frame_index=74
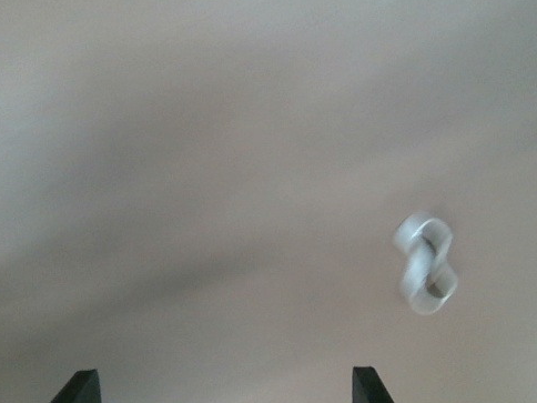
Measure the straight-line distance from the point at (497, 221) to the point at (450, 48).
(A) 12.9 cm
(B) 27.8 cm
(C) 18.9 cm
A
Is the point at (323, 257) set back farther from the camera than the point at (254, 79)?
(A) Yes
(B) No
A
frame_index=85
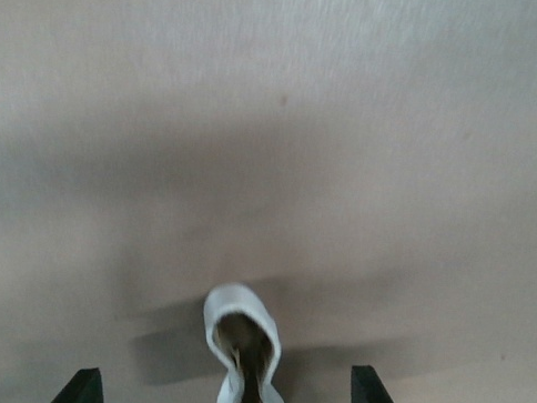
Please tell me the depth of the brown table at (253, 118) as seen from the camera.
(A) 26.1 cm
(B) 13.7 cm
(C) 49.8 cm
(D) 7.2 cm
B
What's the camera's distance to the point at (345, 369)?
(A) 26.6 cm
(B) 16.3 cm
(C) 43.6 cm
B
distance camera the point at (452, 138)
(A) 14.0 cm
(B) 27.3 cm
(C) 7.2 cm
A
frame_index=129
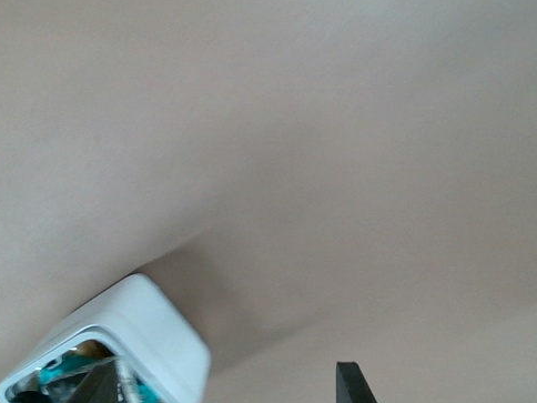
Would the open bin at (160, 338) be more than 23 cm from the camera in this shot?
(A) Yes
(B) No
A
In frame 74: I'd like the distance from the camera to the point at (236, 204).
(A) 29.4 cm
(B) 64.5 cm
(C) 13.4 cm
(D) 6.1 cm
A
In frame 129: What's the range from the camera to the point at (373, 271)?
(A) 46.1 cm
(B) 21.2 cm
A
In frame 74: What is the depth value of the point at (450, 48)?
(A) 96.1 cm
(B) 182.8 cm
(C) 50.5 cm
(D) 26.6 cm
D
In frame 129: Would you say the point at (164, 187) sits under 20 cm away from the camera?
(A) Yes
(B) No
B
